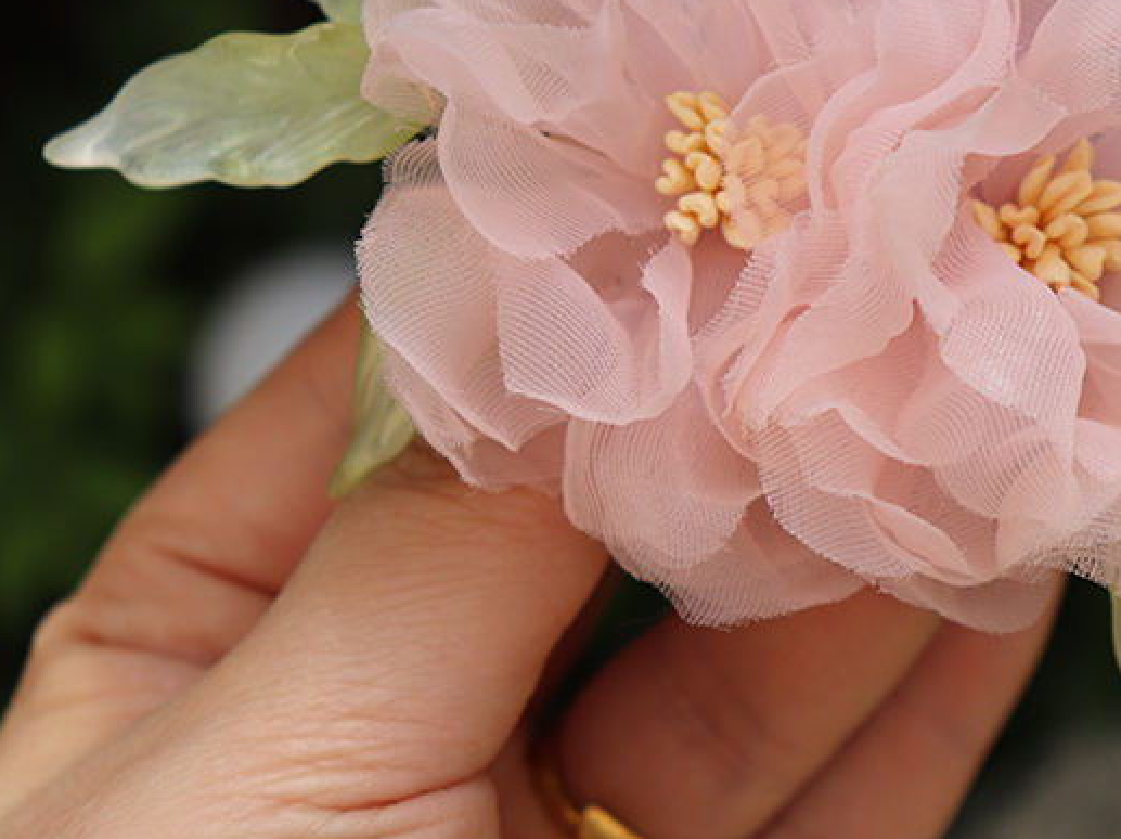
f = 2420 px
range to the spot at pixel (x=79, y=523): 287 mm
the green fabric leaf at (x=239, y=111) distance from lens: 204 mm
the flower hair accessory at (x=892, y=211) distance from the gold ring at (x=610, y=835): 95 mm
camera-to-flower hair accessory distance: 179 mm
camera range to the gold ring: 245 mm
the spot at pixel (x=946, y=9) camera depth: 185 mm
